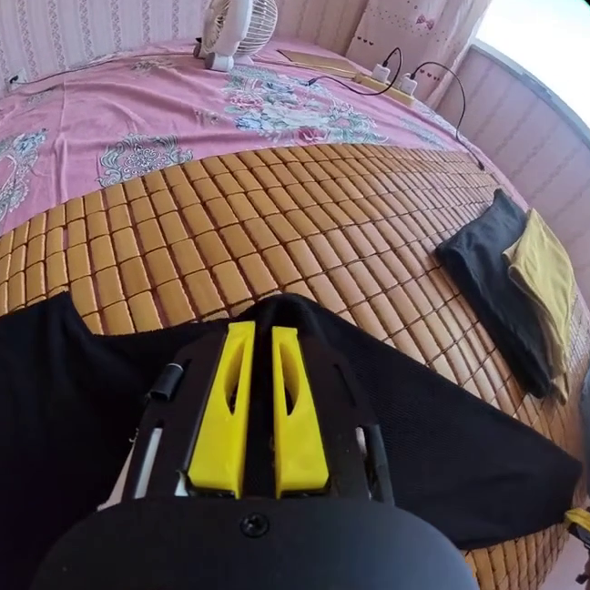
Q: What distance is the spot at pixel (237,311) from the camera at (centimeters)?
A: Approx. 24.2 cm
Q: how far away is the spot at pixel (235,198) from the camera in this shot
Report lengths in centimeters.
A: Approx. 31.8 cm
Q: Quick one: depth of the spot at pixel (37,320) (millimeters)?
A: Approx. 175 mm
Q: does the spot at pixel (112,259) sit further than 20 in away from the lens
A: No
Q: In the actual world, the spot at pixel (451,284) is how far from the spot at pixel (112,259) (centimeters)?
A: Approx. 44.7 cm
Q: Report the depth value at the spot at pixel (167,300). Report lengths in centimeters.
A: Approx. 23.0 cm
